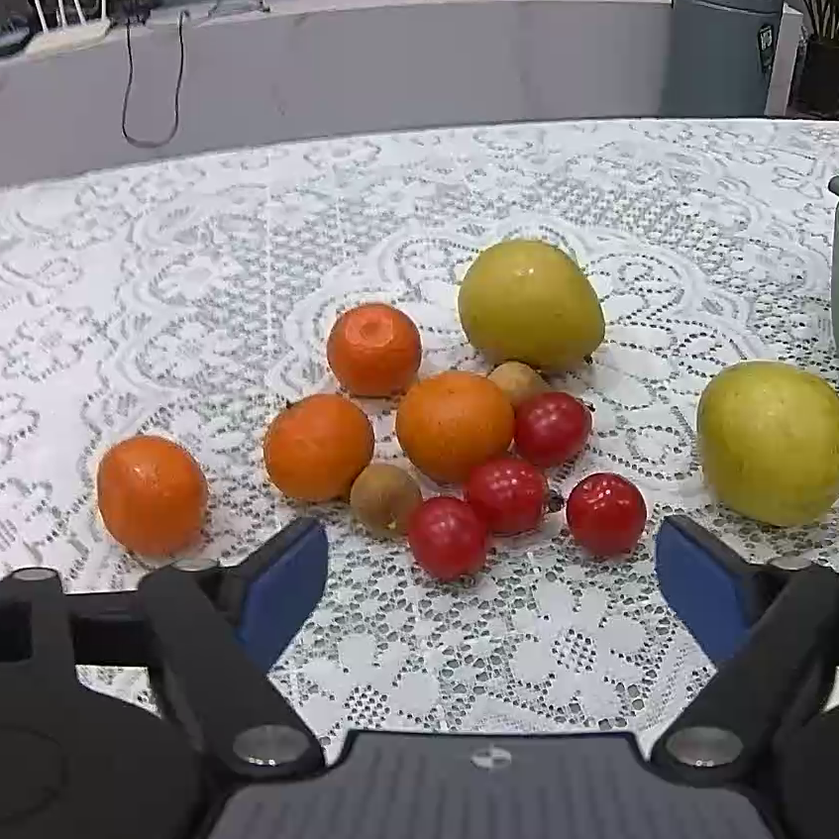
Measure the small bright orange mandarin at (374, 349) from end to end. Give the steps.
Actual span ≈ 4.3 cm
Endpoints: (327, 349), (421, 349)
Span in pixels = 421 - 327 = 94 px
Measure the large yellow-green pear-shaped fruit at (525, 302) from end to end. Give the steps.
Actual span ≈ 6.7 cm
Endpoints: (459, 293), (602, 314)
Span in pixels = sqrt((602 - 459)^2 + (314 - 293)^2) = 145 px
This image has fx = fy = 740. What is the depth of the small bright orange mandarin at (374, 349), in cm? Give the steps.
Depth = focal length * actual span / span in pixels = 740 * 4.3 / 94 = 33.9 cm
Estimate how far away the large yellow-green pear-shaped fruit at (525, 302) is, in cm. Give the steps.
Depth = focal length * actual span / span in pixels = 740 * 6.7 / 145 = 34.2 cm
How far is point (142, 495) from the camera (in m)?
0.252
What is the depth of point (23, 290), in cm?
41.7
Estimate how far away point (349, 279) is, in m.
0.427
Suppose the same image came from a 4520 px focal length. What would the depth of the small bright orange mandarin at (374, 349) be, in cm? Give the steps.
Depth = focal length * actual span / span in pixels = 4520 * 4.3 / 94 = 206.8 cm
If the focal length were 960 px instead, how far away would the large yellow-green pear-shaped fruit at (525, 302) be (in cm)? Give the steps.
Depth = focal length * actual span / span in pixels = 960 * 6.7 / 145 = 44.4 cm
